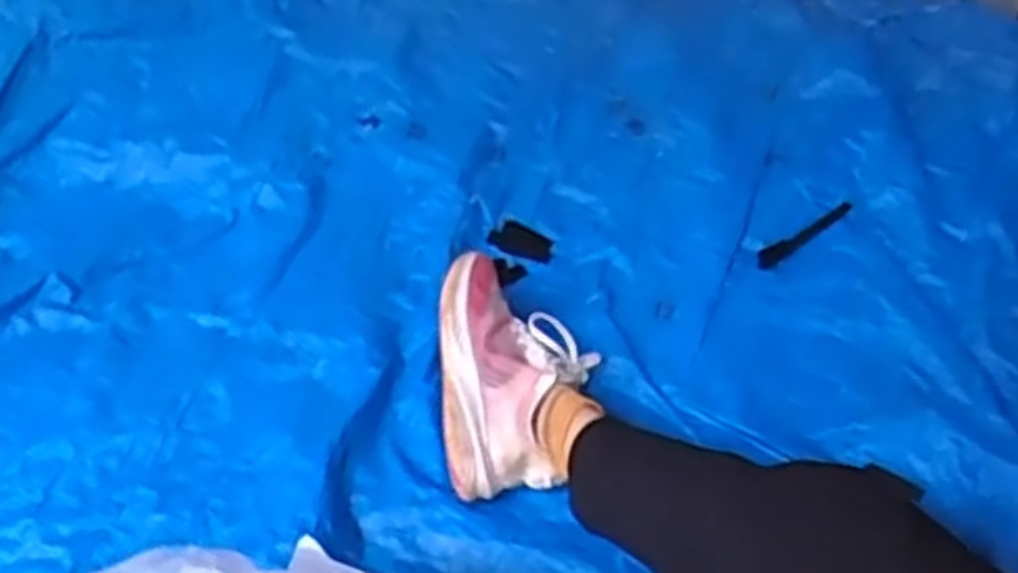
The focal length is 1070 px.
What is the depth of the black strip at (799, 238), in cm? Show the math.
Edges: (755, 262), (852, 206)
Actual size ≈ 11.7 cm
Apparent size = √((852 - 755)² + (262 - 206)²) = 112 px
Depth = focal length · actual size / apparent size = 1070 · 11.7 / 112 = 111.8 cm
